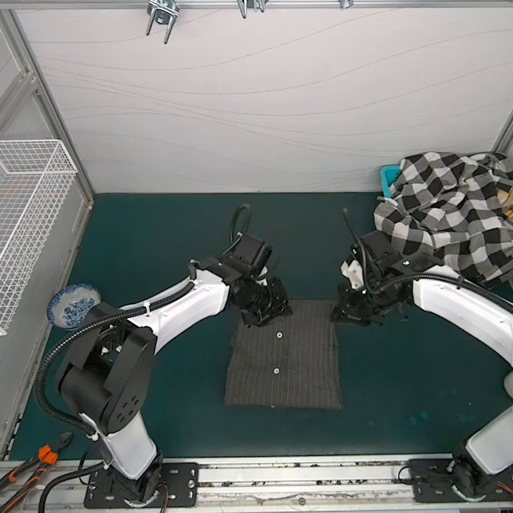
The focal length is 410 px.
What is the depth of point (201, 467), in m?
0.78
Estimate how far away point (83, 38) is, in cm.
91.5
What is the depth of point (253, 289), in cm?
76.0
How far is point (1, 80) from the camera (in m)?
0.87
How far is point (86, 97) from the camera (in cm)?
102.0
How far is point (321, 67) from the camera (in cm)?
97.4
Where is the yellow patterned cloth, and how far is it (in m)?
(507, 199), 1.080 m
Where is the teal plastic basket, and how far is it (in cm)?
(389, 173), 116.9 cm
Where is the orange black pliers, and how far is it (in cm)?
(48, 455), 76.8 cm
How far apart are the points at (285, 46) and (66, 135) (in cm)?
62.5
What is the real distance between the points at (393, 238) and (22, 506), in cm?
93.9
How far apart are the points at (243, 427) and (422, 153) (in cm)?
86.7
